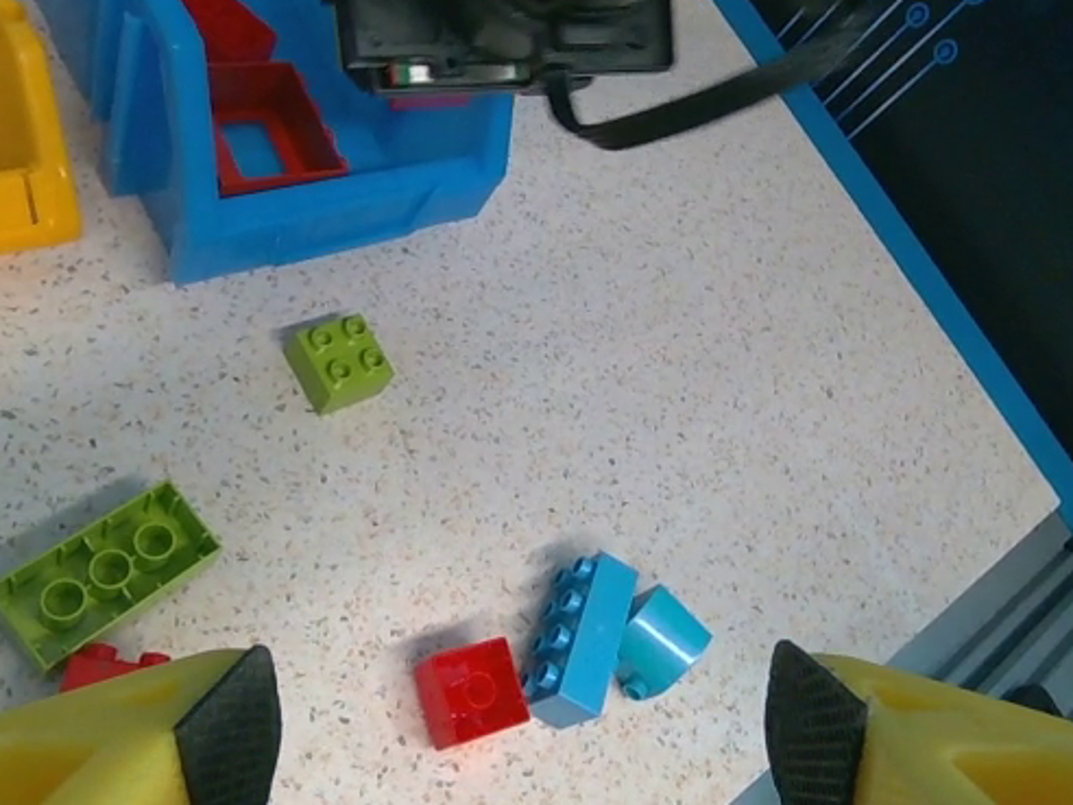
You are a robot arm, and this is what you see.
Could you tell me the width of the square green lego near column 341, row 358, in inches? ~1.4 inches
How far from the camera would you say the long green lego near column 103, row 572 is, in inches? ~10.8 inches
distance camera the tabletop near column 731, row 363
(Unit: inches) ~19.2 inches
